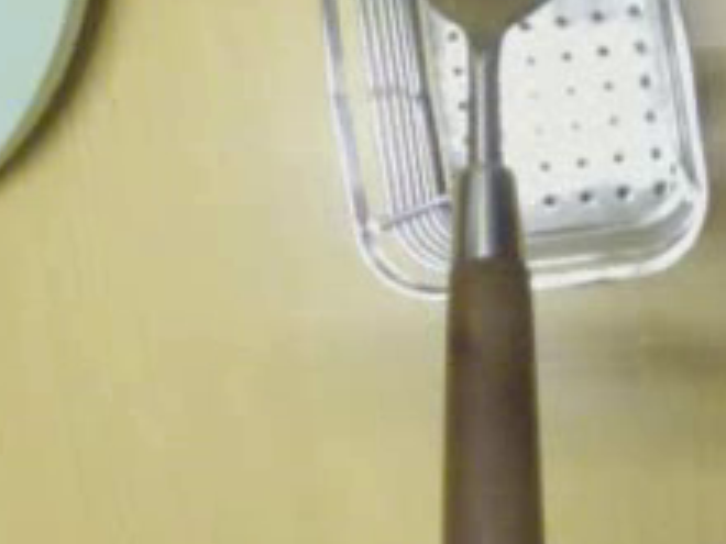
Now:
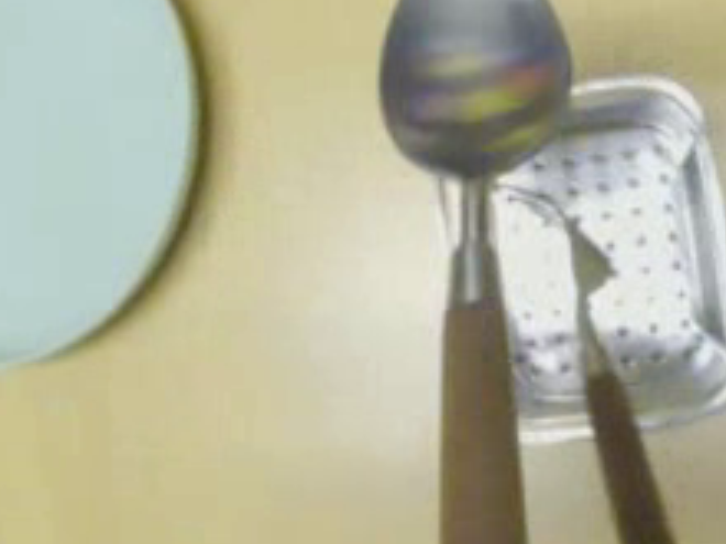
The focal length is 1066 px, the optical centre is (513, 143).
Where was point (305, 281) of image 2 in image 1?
[217, 117]
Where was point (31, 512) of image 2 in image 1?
out of view
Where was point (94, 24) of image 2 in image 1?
out of view
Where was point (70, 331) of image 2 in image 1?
out of view
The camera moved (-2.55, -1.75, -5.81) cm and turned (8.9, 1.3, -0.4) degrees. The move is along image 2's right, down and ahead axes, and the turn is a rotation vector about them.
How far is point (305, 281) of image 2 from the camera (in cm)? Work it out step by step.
Match in image 1: (217, 117)
Lens distortion: too large to triangulate
Depth: about 37.9 cm
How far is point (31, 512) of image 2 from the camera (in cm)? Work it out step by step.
Match in image 1: out of view, so can't triangulate
Depth: about 37.8 cm
